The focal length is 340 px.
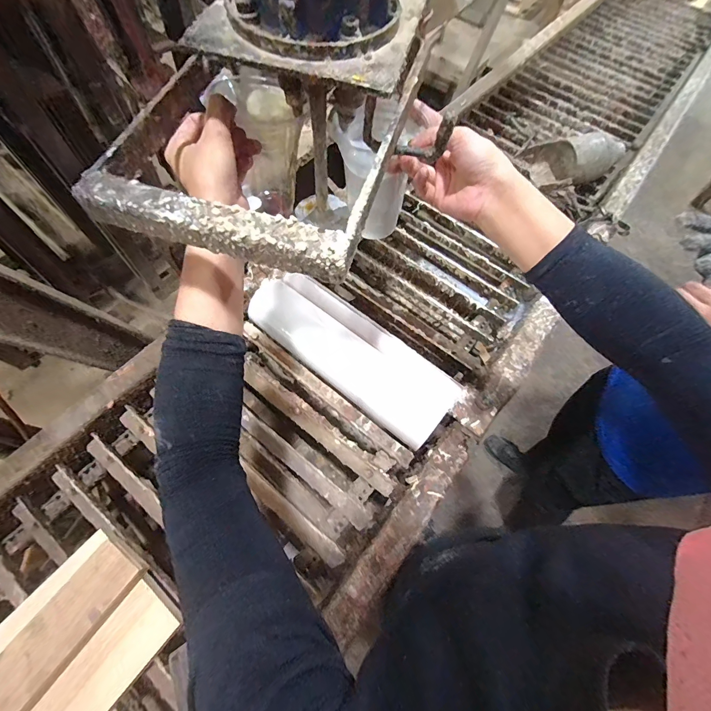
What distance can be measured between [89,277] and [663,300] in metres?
1.992

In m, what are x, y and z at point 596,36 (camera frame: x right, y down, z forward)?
(1.015, -1.343, 1.417)

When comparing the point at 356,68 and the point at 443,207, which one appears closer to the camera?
the point at 356,68

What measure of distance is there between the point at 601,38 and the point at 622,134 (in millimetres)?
665

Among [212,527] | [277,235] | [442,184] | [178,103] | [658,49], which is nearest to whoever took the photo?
[277,235]

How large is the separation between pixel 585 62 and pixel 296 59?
1.687 m

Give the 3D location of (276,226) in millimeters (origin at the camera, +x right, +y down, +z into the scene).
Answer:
(-50, -83, 215)

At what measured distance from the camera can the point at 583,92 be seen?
1208 millimetres

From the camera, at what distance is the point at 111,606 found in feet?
1.460

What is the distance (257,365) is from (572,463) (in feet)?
2.686

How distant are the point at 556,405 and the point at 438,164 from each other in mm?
1748

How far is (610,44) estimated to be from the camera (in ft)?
4.529

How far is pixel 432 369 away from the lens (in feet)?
2.201

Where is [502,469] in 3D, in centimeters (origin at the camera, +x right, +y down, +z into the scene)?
(66.0, 51.2, 151.7)

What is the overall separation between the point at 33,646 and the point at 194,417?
1.446 feet

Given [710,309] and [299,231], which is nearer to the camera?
[299,231]

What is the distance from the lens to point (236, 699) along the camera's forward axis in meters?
0.163

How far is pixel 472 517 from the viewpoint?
1.424 metres

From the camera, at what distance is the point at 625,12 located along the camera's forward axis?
1548 millimetres

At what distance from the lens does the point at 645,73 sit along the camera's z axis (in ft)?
4.280

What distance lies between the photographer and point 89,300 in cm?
153.3

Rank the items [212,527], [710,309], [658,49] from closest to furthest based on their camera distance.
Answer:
[212,527] < [710,309] < [658,49]

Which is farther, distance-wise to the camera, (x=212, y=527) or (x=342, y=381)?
(x=342, y=381)
